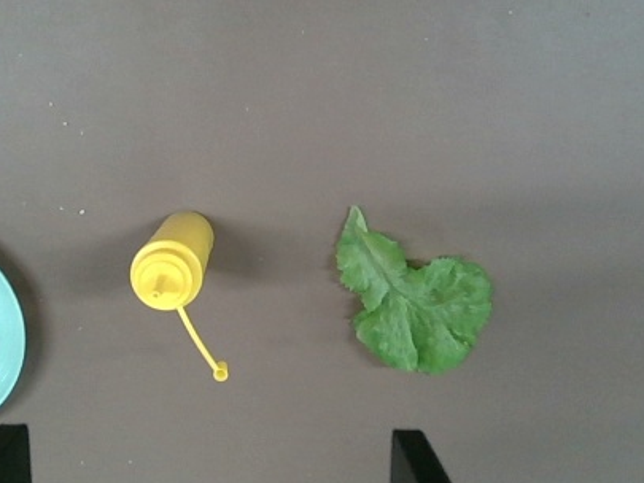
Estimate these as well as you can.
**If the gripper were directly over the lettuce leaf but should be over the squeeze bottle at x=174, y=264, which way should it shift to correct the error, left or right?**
Left.

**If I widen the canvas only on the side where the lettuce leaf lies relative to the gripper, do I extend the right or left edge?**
Right.

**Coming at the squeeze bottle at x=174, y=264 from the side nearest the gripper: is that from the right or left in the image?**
Right.

